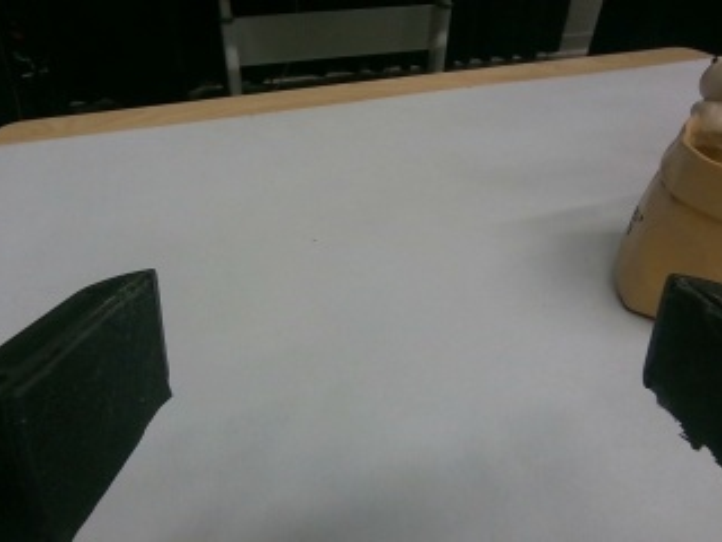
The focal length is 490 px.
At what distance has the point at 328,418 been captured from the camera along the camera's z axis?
7.20 inches

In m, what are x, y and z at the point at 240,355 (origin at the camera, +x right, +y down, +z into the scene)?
(-0.051, 0.035, 0.205)

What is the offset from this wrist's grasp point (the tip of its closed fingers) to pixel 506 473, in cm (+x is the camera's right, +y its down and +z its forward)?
(4.1, 6.2, 5.4)

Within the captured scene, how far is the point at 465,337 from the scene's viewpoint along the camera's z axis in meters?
0.215

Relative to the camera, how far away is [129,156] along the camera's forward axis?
1.105ft

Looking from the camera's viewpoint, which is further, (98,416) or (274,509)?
(274,509)

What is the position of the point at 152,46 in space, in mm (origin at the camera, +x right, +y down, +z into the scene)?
(-717, -772, 1670)

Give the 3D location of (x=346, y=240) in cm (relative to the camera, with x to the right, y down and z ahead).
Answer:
(-0.8, -1.7, 26.8)

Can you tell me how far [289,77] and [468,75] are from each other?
1.617 meters

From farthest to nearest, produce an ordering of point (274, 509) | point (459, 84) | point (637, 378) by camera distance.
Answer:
point (459, 84) → point (637, 378) → point (274, 509)

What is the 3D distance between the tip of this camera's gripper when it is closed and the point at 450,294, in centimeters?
12.7

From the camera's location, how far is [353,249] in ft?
0.856

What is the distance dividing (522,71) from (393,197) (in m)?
0.343

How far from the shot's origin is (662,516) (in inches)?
6.18

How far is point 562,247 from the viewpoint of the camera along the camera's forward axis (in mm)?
267

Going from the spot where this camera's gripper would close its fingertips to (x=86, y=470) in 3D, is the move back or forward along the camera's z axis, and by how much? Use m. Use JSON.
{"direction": "back", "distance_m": 0.050}

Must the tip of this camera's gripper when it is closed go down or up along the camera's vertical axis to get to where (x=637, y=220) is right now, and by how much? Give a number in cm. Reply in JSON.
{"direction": "up", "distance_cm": 3.0}

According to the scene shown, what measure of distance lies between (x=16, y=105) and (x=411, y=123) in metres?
1.194

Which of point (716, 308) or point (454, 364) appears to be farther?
point (454, 364)

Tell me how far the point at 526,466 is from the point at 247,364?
0.113 meters

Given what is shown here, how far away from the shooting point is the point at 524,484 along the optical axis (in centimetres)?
16.4

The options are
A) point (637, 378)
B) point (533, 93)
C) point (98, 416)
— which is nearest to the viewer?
point (98, 416)

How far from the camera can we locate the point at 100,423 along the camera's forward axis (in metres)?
0.067

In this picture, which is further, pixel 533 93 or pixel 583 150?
pixel 533 93

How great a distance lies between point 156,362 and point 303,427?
109 millimetres

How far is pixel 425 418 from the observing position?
0.183 meters
